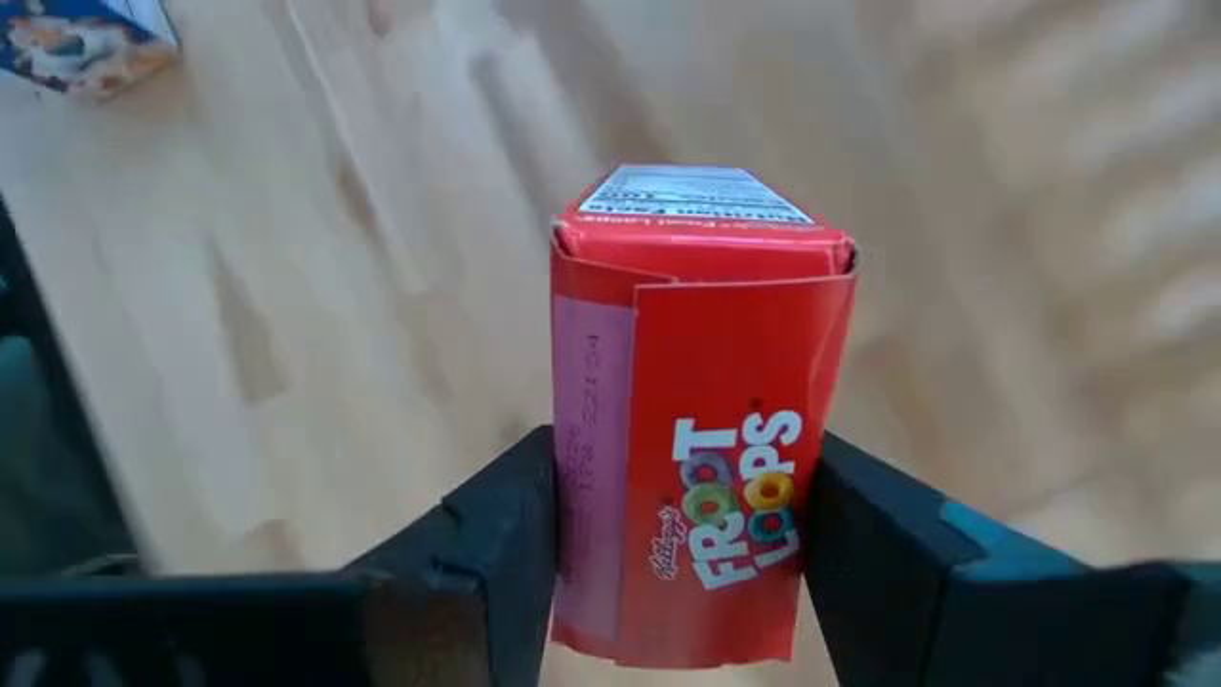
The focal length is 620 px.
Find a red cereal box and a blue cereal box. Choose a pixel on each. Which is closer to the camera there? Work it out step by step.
Red cereal box: at (706, 277), depth ≈ 7.2 cm
Blue cereal box: at (82, 46), depth ≈ 35.2 cm
Comparison: 7.2 < 35.2
Closer: red cereal box
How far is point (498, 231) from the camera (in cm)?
36.9
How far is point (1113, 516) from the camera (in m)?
0.329
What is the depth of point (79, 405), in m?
0.398
